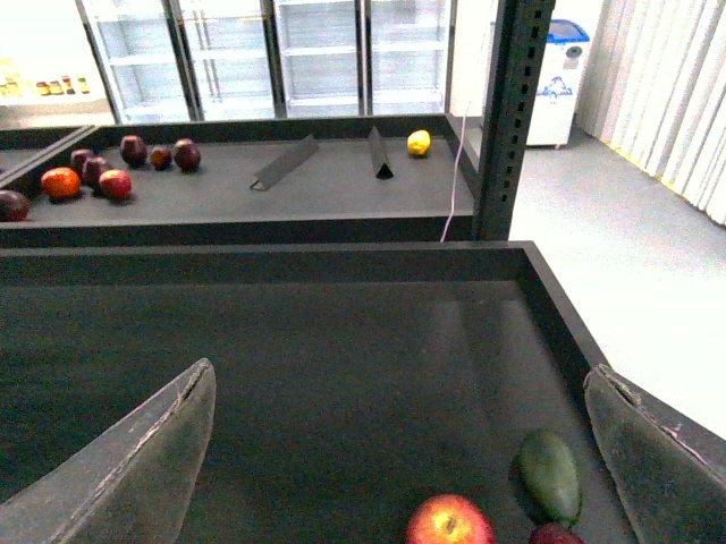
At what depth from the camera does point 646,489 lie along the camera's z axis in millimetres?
81

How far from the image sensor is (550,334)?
664mm

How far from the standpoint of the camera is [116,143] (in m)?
1.512

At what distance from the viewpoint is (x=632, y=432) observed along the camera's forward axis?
0.084 metres

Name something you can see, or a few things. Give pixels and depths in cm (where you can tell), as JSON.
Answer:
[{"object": "green avocado-like fruit", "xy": [550, 477], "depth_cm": 45.7}, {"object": "dark red fruit", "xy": [556, 535]}]

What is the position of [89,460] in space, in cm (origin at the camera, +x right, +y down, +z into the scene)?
(-4.2, 2.8, 6.9)

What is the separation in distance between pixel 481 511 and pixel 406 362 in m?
0.236

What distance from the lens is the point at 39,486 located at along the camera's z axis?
0.204 ft

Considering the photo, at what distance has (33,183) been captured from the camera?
47.45 inches

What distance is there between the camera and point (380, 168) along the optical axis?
3.943 feet

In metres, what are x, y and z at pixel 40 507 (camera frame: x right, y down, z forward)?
(-0.043, 0.031, 0.060)

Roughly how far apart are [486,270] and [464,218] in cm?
12.1

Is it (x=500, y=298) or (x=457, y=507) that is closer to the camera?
(x=457, y=507)

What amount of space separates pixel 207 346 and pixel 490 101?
0.581 m

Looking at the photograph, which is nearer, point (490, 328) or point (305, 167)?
point (490, 328)

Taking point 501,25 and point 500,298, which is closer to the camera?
point 501,25

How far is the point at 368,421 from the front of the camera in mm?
572

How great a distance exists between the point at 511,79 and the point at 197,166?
38.72 inches
